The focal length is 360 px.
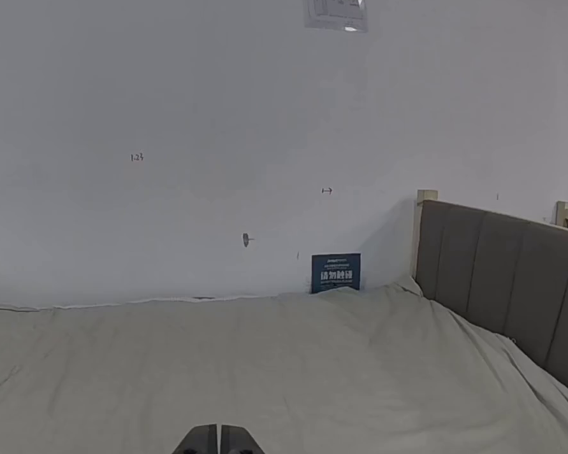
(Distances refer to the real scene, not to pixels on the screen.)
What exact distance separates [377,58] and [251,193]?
64.3 centimetres

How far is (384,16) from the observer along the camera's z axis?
1.141 m

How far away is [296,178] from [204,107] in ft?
1.200

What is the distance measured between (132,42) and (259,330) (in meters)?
0.961

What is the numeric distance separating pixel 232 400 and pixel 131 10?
116.9 centimetres

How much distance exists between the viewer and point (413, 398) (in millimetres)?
565

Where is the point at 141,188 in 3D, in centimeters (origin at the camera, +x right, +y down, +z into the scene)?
(-44.2, -13.0, 107.7)

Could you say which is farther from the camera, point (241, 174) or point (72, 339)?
point (241, 174)

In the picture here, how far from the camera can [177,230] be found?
1.116 meters

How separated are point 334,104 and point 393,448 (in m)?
1.004

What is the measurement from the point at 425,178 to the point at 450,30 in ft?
1.961

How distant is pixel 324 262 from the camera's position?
1.220 m

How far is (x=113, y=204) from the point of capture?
1.065 m

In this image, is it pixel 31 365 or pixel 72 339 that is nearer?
pixel 31 365

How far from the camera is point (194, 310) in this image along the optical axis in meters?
1.000

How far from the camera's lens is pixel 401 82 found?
1.185 meters

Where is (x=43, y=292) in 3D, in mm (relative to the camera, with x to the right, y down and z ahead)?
(-828, 212, 1049)

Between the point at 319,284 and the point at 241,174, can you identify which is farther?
the point at 319,284

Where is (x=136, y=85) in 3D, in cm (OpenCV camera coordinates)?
(-44.5, -46.2, 102.9)

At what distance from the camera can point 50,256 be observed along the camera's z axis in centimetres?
104.1

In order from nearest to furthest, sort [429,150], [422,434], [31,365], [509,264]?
1. [422,434]
2. [31,365]
3. [509,264]
4. [429,150]

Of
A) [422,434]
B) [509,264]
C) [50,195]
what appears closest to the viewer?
[422,434]

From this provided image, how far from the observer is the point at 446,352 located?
71.3 centimetres
